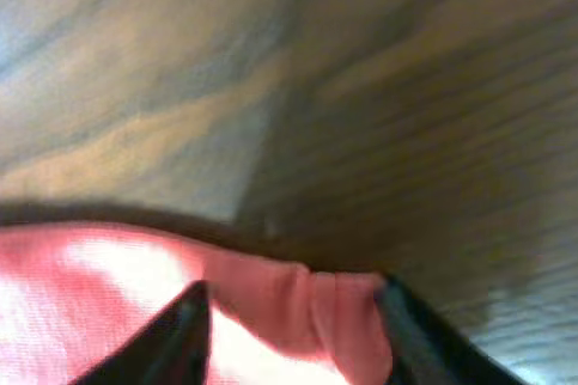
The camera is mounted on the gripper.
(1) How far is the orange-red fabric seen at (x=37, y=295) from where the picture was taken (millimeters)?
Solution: Approximately 121 mm.
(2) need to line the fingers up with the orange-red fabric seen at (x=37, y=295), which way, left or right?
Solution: Left for the orange-red fabric seen at (x=37, y=295).
